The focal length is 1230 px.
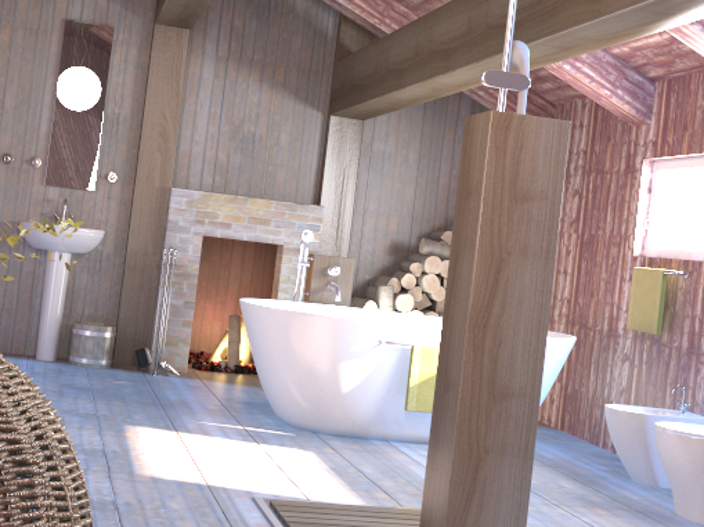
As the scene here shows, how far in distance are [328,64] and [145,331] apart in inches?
94.2

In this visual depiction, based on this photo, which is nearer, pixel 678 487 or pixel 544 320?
pixel 544 320

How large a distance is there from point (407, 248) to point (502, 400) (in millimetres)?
5630

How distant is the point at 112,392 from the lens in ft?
24.1

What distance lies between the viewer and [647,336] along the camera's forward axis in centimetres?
708

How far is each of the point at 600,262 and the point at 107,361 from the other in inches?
134

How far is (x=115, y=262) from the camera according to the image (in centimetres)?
882

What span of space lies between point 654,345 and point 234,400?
254cm

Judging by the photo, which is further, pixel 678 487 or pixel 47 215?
pixel 47 215

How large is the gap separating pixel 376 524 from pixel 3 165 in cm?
503

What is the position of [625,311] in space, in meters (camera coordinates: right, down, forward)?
(1.63, 0.29, 7.38)

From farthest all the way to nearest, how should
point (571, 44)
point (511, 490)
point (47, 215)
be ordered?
point (47, 215) → point (571, 44) → point (511, 490)

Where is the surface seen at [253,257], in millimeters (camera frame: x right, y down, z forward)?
(-822, -48, 10248)

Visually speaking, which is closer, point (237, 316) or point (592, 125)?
point (592, 125)

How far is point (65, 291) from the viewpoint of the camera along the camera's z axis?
8548 mm

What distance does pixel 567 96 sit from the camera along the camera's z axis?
27.7 ft

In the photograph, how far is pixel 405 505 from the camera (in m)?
5.07

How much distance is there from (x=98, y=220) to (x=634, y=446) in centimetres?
429

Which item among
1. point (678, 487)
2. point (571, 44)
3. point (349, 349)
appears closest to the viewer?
point (571, 44)

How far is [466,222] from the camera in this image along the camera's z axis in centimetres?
382

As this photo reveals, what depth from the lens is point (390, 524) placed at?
4631mm

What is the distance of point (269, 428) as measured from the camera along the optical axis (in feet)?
21.9

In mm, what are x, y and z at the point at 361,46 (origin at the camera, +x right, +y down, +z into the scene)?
(72, -1623, 9098)
